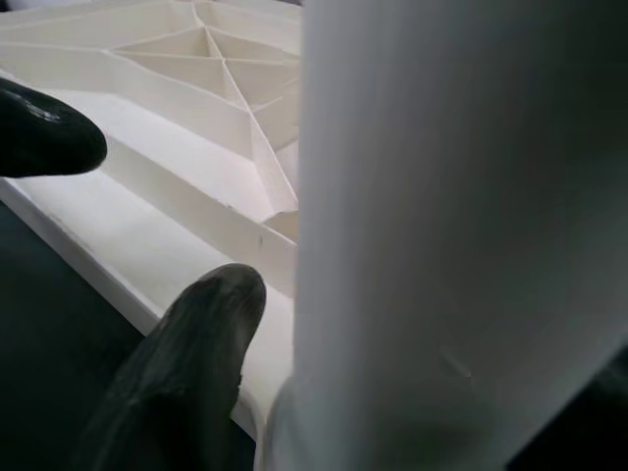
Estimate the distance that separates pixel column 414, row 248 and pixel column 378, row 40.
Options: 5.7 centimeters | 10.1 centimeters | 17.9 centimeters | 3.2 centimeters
5.7 centimeters

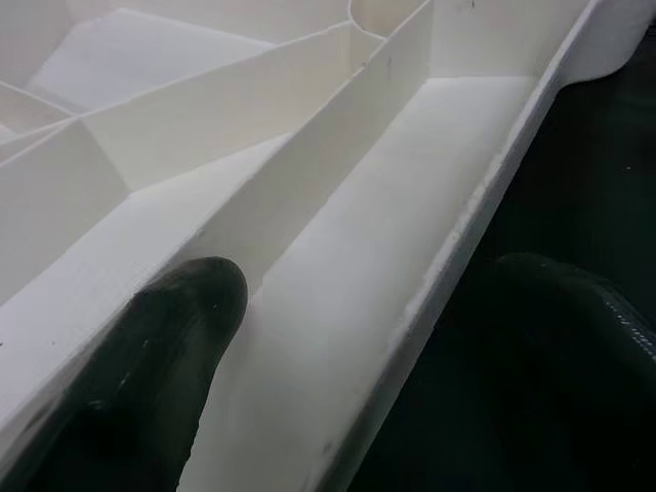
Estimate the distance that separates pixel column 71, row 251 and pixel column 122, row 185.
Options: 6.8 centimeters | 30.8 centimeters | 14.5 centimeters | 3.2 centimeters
3.2 centimeters

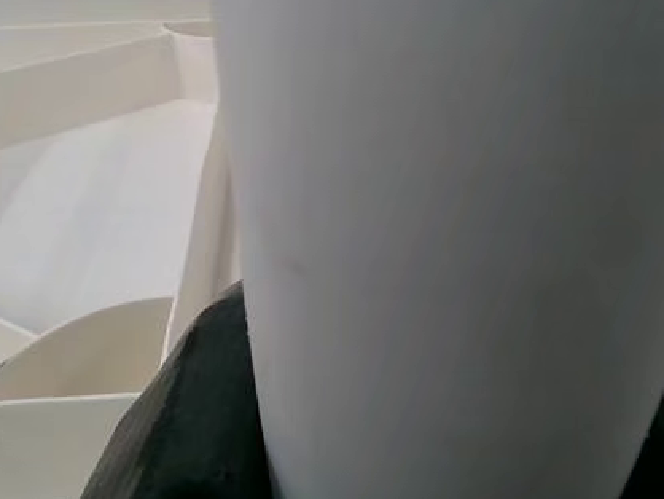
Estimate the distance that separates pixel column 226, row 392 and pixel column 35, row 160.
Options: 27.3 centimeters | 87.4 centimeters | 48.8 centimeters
27.3 centimeters

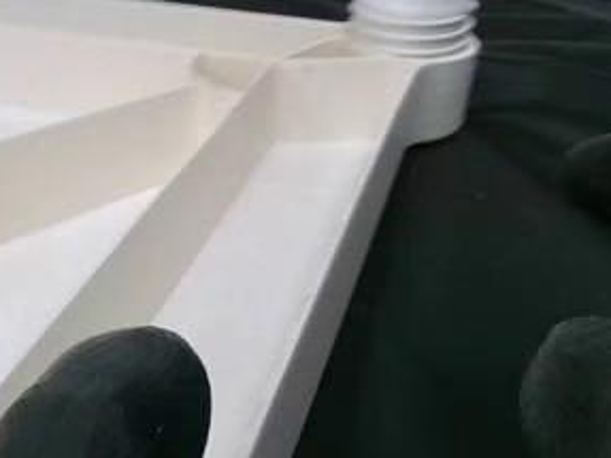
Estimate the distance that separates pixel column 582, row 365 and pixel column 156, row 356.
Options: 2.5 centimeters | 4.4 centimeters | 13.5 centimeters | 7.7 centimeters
4.4 centimeters

